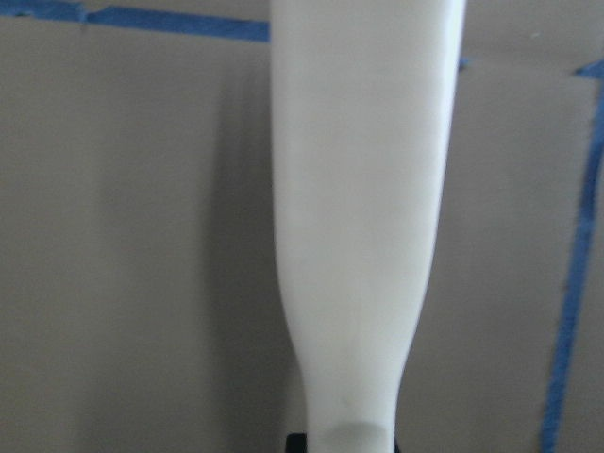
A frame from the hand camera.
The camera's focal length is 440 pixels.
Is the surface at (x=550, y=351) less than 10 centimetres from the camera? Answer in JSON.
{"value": false}

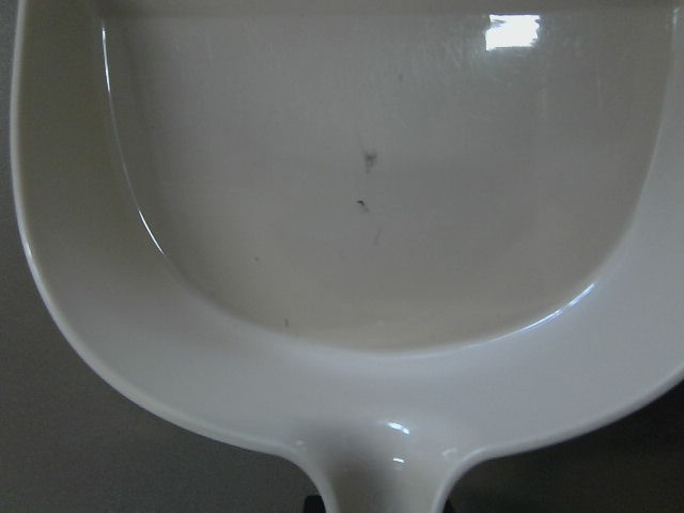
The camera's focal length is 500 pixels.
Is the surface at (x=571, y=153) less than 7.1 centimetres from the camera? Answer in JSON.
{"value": false}

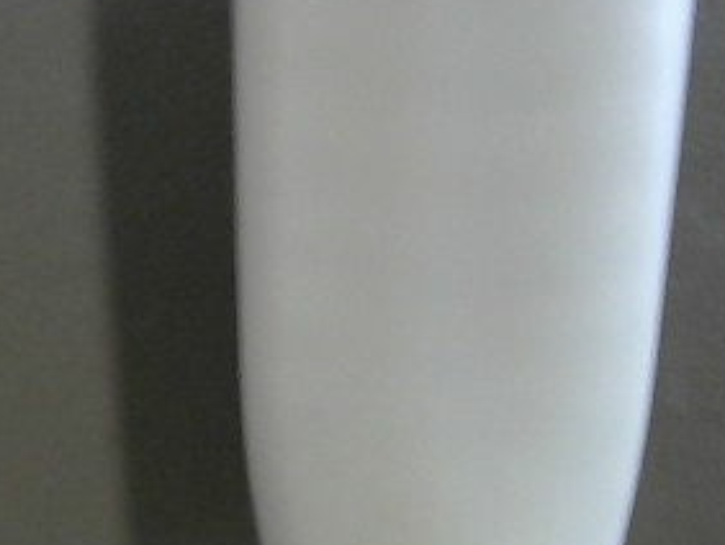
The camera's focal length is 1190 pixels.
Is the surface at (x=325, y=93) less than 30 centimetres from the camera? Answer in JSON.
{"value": true}

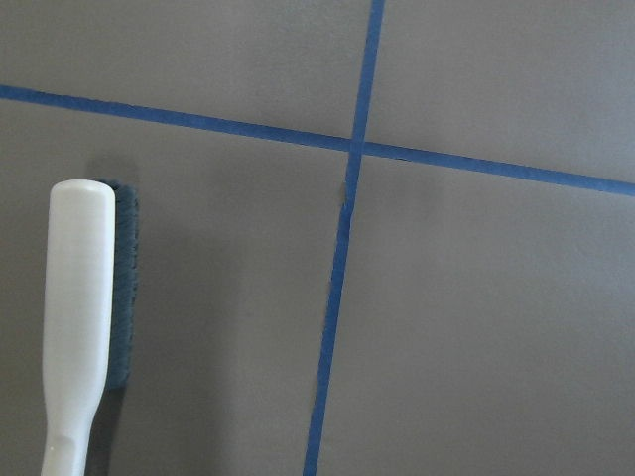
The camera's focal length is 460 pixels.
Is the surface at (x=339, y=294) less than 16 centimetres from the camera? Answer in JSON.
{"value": false}

